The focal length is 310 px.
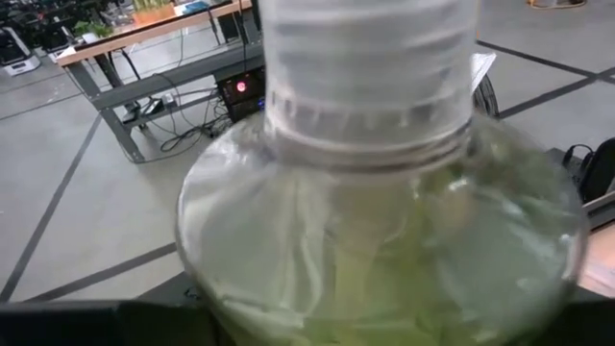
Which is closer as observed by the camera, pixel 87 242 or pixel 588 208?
pixel 588 208

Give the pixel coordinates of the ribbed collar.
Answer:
[370, 96]

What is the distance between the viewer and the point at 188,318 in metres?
0.05

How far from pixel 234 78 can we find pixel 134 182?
1.02m

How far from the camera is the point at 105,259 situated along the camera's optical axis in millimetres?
1644

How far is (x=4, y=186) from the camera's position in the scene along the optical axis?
255.2 cm

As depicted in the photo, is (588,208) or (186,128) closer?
(588,208)

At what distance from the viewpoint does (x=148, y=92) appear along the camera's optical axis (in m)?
2.16

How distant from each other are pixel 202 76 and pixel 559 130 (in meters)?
2.17

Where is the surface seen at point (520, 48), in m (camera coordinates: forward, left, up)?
(2.383, -1.628, 0.987)

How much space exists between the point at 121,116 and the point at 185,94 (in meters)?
0.54

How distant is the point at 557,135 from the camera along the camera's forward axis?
1.60 metres

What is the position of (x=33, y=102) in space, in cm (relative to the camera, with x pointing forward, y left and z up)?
(384.4, 345.6, 92.0)

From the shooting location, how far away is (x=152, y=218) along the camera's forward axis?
5.955ft

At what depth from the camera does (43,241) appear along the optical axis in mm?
1885

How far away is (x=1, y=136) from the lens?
342.9 centimetres

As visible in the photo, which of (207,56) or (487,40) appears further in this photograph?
(487,40)

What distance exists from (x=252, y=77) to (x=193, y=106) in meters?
0.61
